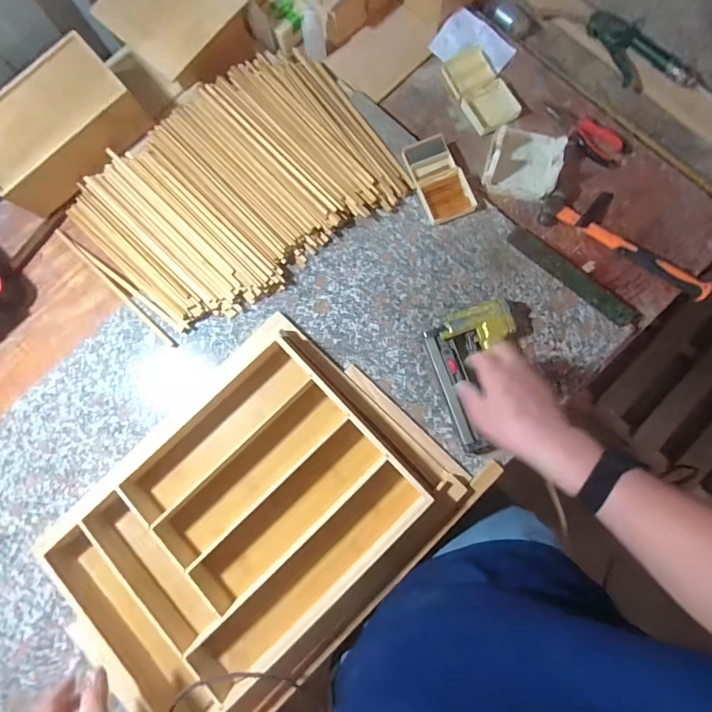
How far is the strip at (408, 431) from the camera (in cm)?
59.5
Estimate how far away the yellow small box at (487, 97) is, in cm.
68.9
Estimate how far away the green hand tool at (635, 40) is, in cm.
65.9
